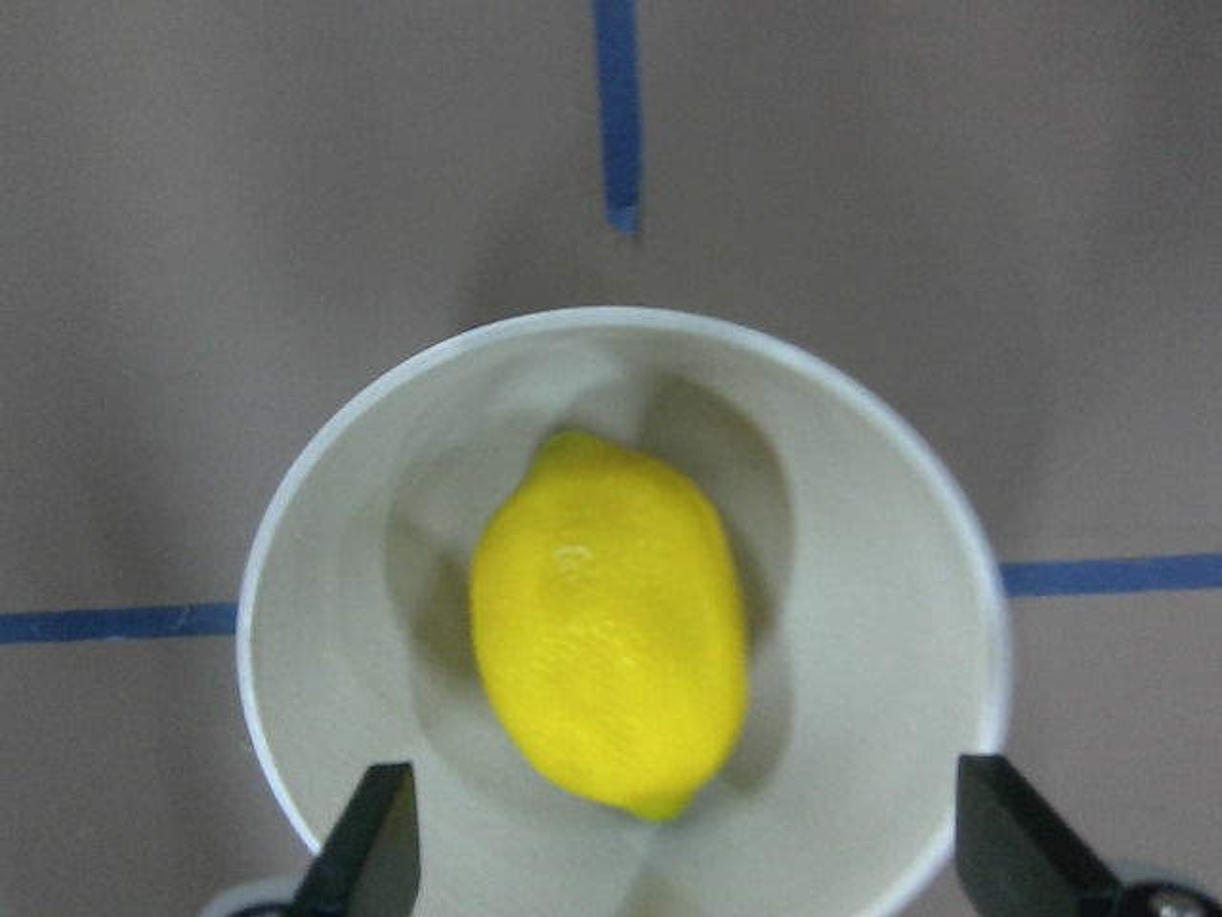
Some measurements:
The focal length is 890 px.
How wide does the hand have to open to take the lemon @ (611, 619)?

6.5 cm

From the camera's point of view, which is nearer: the lemon @ (611, 619) or the bowl @ (869, 575)?

the lemon

